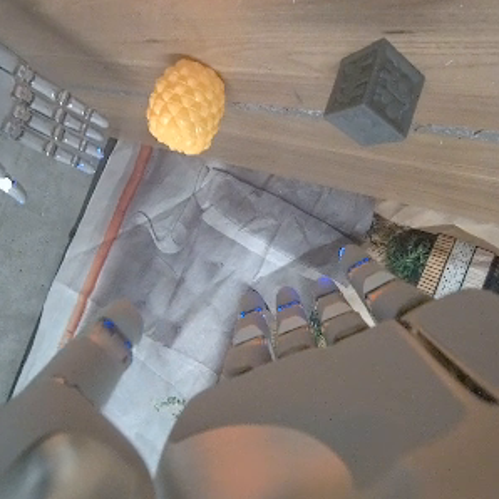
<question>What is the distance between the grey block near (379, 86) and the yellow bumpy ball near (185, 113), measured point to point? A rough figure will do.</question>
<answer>22 centimeters</answer>
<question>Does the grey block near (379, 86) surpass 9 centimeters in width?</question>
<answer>no</answer>
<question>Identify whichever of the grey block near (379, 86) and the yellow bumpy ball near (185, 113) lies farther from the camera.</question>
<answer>the yellow bumpy ball</answer>
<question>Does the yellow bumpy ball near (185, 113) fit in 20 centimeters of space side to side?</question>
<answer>yes</answer>
